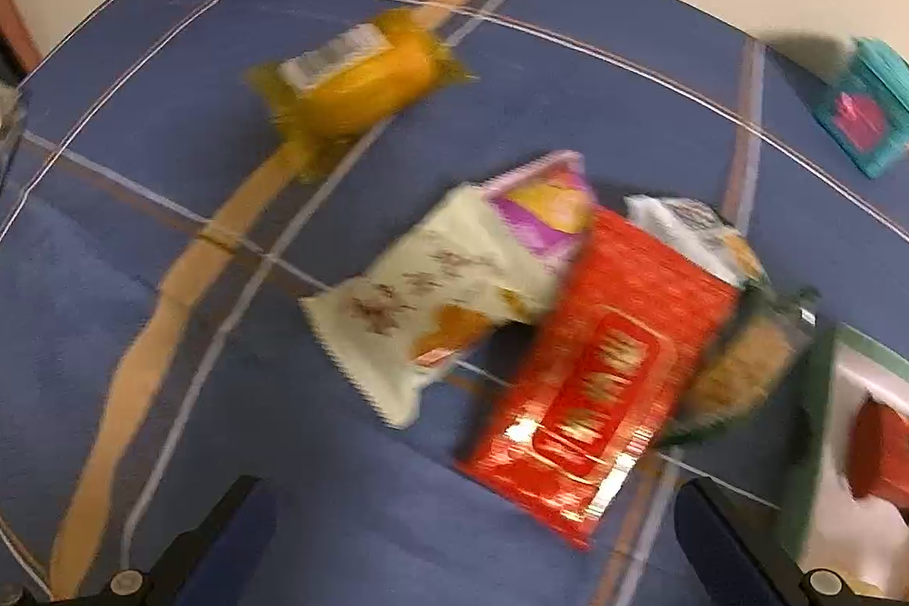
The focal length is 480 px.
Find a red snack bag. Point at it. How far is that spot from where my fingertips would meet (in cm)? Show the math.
Where the fingertips would meet: pixel (470, 469), depth: about 13.1 cm
Red snack bag: pixel (606, 370), depth: about 16.4 cm
Forward = object depth - fingertip depth = 16.4 - 13.1 = 3.3 cm
Right of the fingertips: about 4.7 cm
Down from the fingertips: about -2.6 cm
Total distance = sqrt(forward^2 + right^2 + down^2) = sqrt(3.3^2 + 4.7^2 + (-2.6)^2) = 6.3 cm
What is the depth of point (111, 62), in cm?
26.4
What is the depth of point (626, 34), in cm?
27.9
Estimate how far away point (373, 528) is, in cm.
17.1
